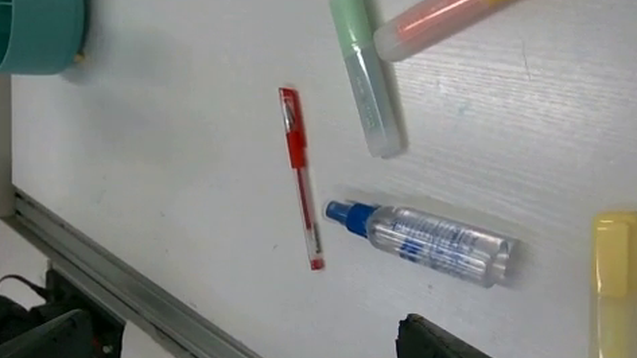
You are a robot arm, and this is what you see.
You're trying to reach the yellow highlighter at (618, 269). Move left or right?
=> Looks like right.
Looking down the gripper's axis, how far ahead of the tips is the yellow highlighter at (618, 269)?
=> Around 9.3 cm to go.
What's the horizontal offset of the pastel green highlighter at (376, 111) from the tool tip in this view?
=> Best guess: 8.1 cm to the right.
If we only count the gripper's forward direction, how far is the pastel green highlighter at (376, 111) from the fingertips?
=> 22.8 cm ahead.
